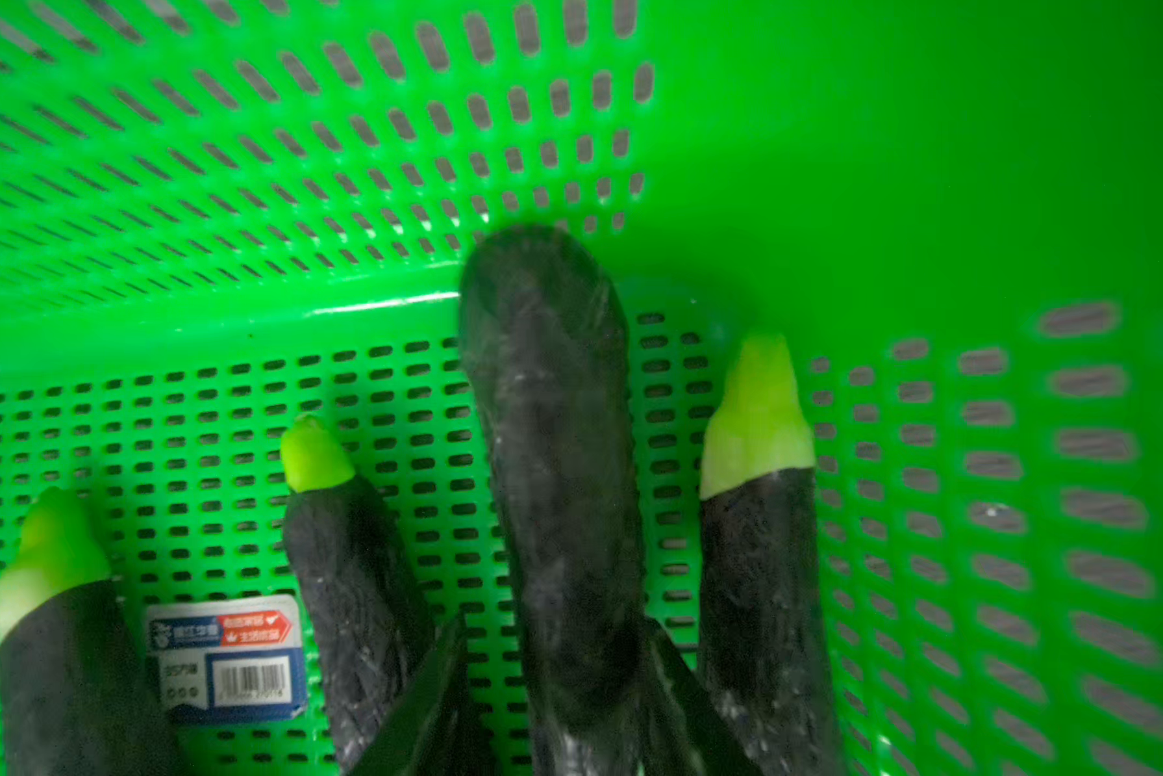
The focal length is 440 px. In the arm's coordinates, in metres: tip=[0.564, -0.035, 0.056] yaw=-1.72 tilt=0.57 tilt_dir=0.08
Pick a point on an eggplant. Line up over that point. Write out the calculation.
Eggplant: at (547, 414)
Spot straight below the gripper: (577, 588)
Error right in the picture ≈ -0.002 m
Error up in the picture ≈ 0.044 m
Picture right, in the arm's axes = (cos(yaw), sin(yaw)) = (cos(-1.72), sin(-1.72)) = (-0.149, -0.989)
Picture up, in the arm's axes = (-sin(yaw), cos(yaw)) = (0.989, -0.149)
Move = error right × picture right + error up × picture up = -0.002 × (-0.149, -0.989) + 0.044 × (0.989, -0.149) = (0.044, -0.005) m
Target = tip + move = (0.564, -0.035) + (0.044, -0.005) = (0.608, -0.040) m
Length of the move = √(0.044² + (-0.005)²) = 0.044 m
Lined up already (within 0.02 m)? 0.044 ≥ 0.02, so no
